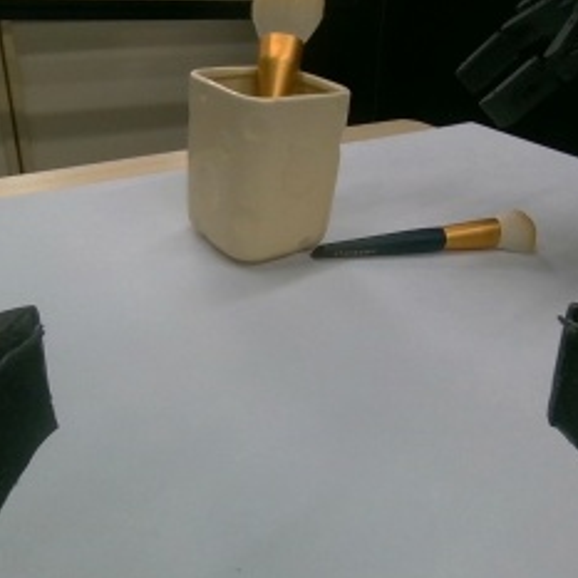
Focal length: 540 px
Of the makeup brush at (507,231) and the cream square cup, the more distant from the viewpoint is the makeup brush.
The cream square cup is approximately 9.6 centimeters in width.
